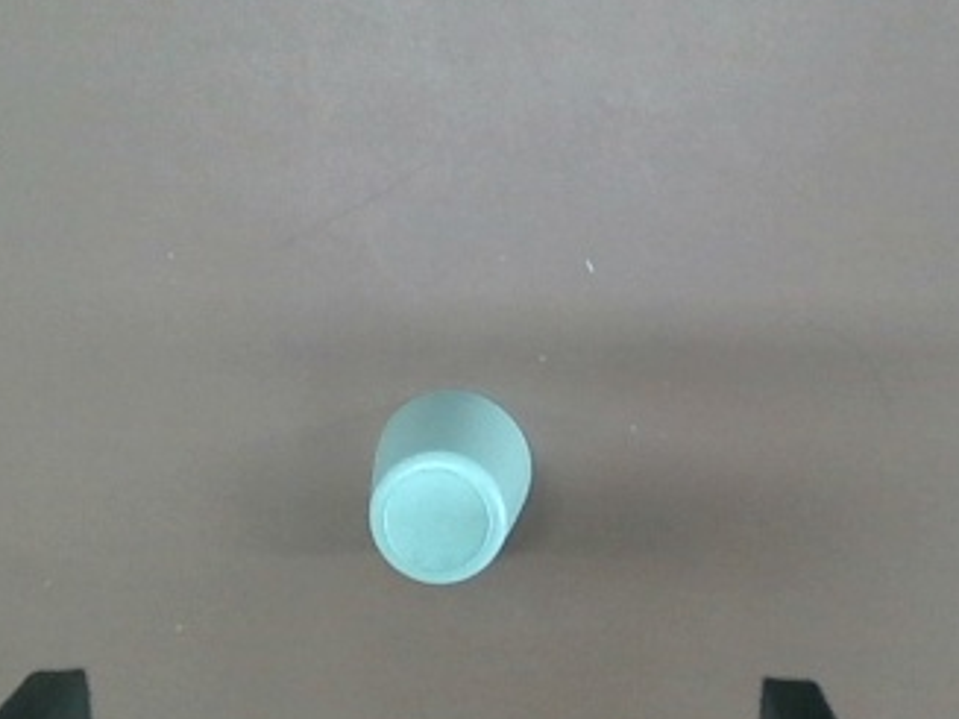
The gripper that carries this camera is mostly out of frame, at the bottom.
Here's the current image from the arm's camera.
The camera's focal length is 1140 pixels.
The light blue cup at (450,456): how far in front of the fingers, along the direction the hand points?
Roughly 29.1 cm ahead of the tips.
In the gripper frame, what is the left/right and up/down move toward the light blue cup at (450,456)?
Shift 1.1 cm left and 4.0 cm down.
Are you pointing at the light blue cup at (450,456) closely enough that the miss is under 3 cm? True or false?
False
